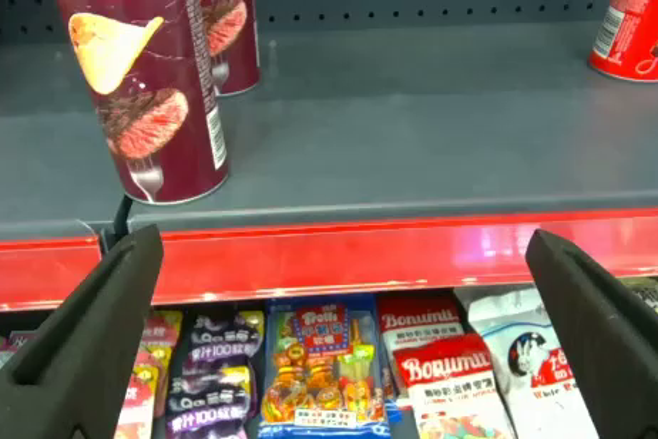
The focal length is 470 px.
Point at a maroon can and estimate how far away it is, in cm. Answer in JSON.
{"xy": [137, 37], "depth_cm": 20.4}
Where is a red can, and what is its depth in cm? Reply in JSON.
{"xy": [650, 27], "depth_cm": 34.8}
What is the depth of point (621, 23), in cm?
36.0
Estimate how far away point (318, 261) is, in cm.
25.7
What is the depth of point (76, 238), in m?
0.251
